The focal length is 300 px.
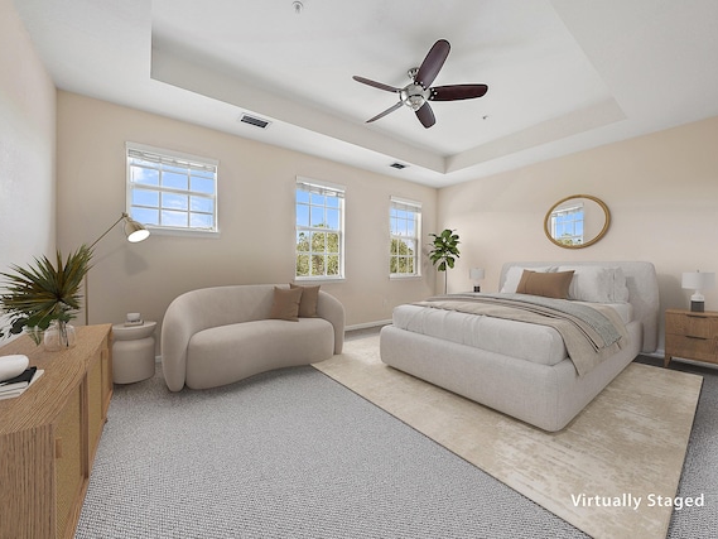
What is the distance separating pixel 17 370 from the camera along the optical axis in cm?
111

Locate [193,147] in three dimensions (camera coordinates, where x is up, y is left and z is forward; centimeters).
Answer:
(142, 193, 344)

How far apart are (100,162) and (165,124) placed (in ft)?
2.56

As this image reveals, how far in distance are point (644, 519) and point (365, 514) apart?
1.16m

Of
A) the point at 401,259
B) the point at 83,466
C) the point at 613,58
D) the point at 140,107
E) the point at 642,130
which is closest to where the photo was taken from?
the point at 83,466

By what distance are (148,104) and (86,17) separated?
1120 mm

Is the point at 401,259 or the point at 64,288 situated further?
the point at 401,259

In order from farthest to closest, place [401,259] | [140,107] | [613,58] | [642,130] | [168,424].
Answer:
[401,259], [642,130], [140,107], [613,58], [168,424]

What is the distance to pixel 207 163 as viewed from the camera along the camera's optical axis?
11.5 ft

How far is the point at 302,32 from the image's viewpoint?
2463mm

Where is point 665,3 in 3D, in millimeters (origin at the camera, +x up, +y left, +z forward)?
(1652, -1897, 1915)

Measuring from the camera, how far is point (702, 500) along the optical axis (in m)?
1.41

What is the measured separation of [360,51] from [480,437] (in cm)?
319

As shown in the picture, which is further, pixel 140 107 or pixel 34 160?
pixel 140 107

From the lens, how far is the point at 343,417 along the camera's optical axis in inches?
84.1

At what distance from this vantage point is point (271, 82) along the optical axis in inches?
124

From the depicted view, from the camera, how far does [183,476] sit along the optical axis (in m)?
1.52

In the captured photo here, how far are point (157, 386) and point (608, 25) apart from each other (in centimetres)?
440

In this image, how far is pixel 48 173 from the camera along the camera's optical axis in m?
2.47

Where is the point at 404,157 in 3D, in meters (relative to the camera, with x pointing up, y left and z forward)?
(1.74, -0.69, 4.67)

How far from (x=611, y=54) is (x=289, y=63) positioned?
2676 mm

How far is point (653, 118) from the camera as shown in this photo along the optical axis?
338cm

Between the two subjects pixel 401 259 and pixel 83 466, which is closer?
pixel 83 466
